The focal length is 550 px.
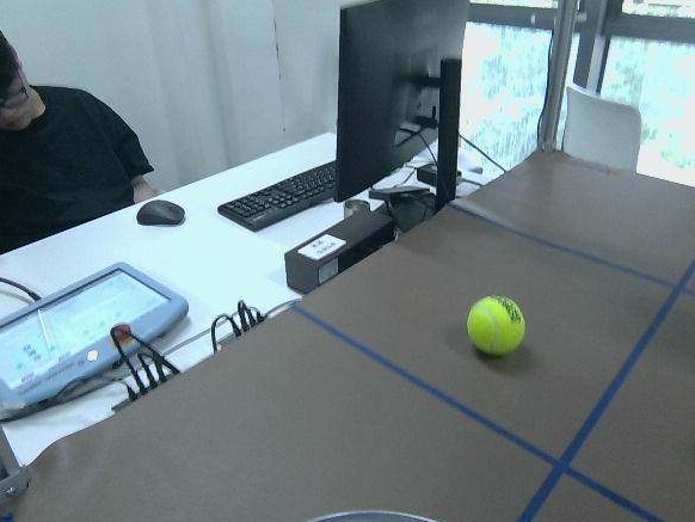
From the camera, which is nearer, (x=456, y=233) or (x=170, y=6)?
(x=456, y=233)

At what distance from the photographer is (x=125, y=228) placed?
120.0 centimetres

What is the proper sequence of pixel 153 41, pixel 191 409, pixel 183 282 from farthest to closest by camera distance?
pixel 153 41
pixel 183 282
pixel 191 409

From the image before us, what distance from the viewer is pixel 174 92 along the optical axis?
257.1 cm

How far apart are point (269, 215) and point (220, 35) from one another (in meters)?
1.47

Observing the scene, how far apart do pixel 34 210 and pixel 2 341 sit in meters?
0.54

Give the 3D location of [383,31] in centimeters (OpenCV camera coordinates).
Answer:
(6.1, -38.6, 93.1)

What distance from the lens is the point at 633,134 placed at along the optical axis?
5.826ft

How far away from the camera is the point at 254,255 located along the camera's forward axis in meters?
1.10

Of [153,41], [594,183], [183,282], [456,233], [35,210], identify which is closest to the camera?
[456,233]

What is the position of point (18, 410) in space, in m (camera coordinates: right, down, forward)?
(-0.435, 0.197, 0.727)

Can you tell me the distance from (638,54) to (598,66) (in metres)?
0.16

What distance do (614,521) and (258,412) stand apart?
14.22 inches

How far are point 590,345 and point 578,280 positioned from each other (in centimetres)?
15.2

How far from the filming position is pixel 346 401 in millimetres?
623

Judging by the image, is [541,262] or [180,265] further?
[180,265]

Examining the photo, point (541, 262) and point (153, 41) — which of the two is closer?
point (541, 262)

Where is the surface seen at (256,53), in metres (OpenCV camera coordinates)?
(-0.374, -0.851, 2.263)

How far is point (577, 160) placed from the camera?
1215 mm

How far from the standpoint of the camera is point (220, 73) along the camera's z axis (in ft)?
7.97

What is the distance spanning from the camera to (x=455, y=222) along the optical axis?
98.0 centimetres

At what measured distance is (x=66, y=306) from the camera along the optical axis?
3.003 ft

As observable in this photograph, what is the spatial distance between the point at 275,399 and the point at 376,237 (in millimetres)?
480
